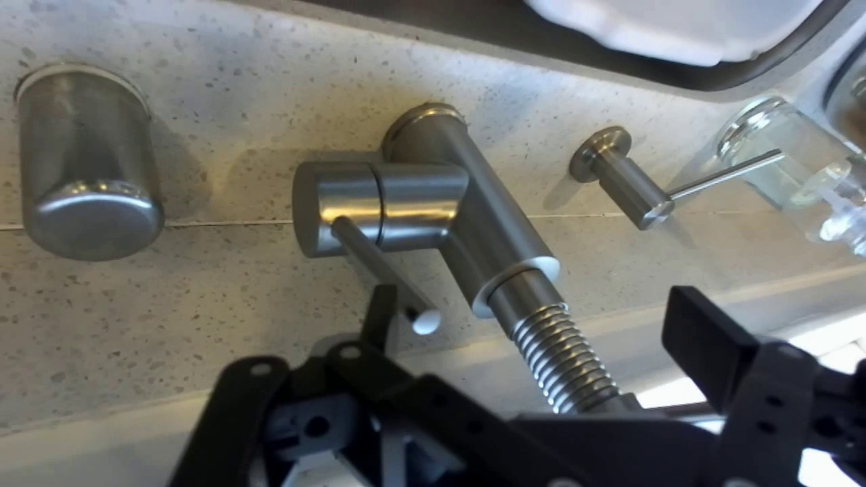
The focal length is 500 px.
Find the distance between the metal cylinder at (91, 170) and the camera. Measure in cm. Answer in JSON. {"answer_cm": 17.0}
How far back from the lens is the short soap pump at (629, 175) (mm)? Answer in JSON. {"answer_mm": 361}
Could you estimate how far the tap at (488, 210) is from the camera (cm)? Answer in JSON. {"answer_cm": 24.0}
